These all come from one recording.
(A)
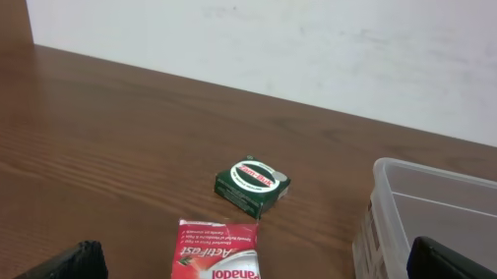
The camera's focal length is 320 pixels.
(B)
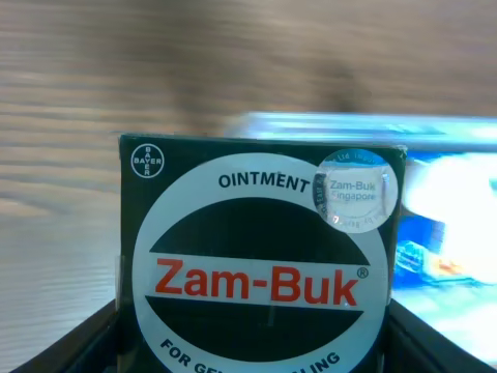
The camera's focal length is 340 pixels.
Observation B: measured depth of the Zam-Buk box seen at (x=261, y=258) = 70 millimeters.
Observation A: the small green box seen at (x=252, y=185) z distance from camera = 343 millimeters.
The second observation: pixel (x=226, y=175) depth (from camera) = 69 millimeters.
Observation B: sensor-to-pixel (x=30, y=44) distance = 221 millimeters.
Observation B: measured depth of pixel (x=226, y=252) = 70 millimeters.
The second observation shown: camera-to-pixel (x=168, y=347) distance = 72 millimeters.
